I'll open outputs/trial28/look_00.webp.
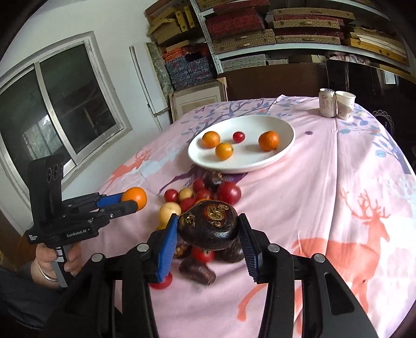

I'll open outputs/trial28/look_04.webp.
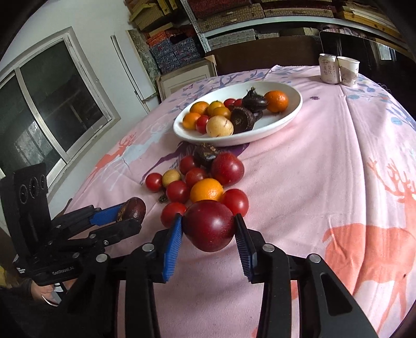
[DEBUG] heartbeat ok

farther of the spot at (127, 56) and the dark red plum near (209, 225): the spot at (127, 56)
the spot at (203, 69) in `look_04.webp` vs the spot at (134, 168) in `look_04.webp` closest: the spot at (134, 168) in `look_04.webp`
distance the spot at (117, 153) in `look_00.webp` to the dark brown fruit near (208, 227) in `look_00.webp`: 140.9 centimeters
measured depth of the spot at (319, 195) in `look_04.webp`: 13.8 centimeters
